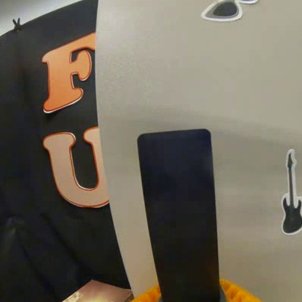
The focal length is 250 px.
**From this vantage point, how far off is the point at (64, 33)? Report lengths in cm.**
84.6 cm

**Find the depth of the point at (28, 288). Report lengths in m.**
0.865 m

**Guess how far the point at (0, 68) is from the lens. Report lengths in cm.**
100.8 cm

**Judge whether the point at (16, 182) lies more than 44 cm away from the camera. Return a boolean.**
True

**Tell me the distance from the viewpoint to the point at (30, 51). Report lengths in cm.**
91.7 cm

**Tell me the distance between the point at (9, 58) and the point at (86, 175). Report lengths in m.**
0.801 m

